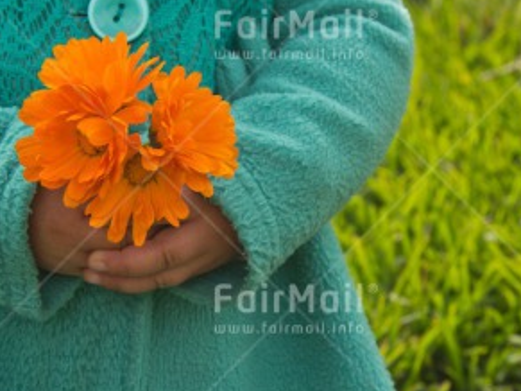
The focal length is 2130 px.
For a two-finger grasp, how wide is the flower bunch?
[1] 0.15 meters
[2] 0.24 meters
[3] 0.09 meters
[3] 0.09 meters
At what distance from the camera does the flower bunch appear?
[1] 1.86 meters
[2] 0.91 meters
[2] 0.91 meters
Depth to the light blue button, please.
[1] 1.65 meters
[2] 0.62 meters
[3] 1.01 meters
[3] 1.01 meters
